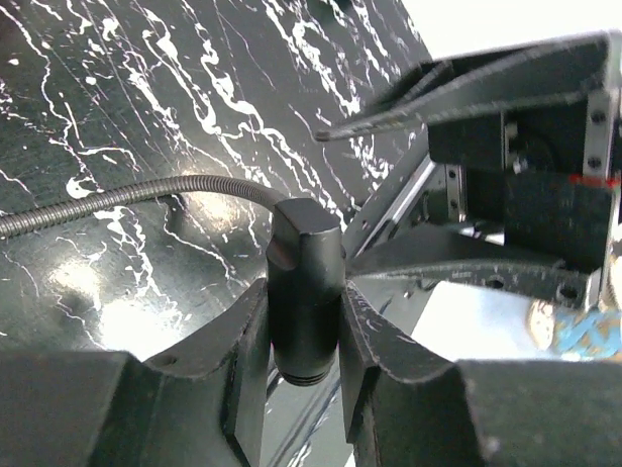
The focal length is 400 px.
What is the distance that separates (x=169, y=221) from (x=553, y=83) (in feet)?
0.921

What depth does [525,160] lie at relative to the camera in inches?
8.19

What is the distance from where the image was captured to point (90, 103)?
30.5cm

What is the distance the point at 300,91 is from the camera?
0.449 metres

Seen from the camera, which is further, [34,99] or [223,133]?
[223,133]

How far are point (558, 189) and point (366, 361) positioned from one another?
16.1 cm

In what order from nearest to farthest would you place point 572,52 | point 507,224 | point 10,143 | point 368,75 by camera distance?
point 572,52, point 507,224, point 10,143, point 368,75

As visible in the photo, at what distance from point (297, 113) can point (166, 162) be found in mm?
168

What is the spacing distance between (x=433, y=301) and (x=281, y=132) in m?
0.307

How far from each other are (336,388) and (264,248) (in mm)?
164

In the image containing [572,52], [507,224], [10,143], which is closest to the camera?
[572,52]

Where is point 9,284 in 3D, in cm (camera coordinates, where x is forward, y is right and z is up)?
(25.4, -19.8, -3.4)

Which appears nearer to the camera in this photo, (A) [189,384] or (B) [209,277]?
(A) [189,384]

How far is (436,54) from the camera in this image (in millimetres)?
662

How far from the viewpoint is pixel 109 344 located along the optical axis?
28.5 centimetres

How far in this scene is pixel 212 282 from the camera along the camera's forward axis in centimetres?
34.4

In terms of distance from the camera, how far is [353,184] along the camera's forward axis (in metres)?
0.480

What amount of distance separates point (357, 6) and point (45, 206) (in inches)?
18.71

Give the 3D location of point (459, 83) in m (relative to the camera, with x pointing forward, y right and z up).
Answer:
(0.170, 0.064, 0.065)

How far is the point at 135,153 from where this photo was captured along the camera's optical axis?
0.320 m

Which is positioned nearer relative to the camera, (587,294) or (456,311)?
(587,294)

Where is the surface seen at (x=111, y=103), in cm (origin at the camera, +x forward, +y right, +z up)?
(31.5, -16.1, 10.5)

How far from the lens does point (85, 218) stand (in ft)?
0.949
